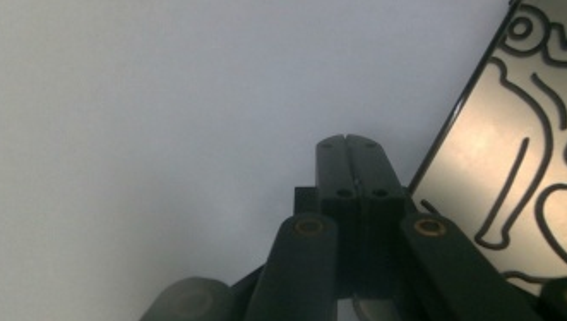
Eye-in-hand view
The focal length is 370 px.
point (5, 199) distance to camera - 15.6 centimetres
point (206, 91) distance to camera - 13.3 centimetres
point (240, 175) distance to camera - 12.4 centimetres
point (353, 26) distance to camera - 11.8 centimetres
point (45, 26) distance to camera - 16.4 centimetres
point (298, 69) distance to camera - 12.3 centimetres
